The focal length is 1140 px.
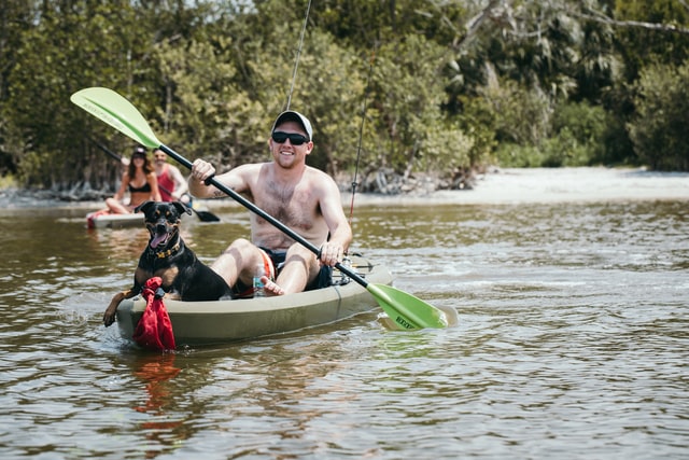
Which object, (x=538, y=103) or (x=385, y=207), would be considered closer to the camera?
(x=385, y=207)

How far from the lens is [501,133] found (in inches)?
1356

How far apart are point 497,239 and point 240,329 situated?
8.25 meters

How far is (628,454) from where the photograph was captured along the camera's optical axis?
15.6 feet

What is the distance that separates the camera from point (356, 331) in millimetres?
8023

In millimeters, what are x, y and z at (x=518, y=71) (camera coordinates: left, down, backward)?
(-5276, -4803, -34719)

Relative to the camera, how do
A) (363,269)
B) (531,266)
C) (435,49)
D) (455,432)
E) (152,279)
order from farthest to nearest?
(435,49), (531,266), (363,269), (152,279), (455,432)

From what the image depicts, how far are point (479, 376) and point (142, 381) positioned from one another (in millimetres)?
1854

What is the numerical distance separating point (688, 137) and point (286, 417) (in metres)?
24.6

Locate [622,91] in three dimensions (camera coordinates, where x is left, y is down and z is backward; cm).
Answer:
(-836, -417, -3438)

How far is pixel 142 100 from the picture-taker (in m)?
27.5

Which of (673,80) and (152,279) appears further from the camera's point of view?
(673,80)

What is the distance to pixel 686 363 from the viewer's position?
661cm

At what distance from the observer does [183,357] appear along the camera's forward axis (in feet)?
22.9

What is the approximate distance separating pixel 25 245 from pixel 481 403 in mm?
11110

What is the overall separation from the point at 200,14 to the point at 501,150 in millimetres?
9337

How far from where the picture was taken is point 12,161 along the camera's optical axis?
98.0 feet

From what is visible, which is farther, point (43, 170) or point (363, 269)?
point (43, 170)

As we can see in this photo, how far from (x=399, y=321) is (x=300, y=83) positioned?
1943cm

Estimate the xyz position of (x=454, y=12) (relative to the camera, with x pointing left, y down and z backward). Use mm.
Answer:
(-2922, -5759, -30297)

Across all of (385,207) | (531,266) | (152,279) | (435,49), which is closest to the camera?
(152,279)

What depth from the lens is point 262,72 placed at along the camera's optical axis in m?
27.6

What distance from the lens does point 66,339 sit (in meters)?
7.72
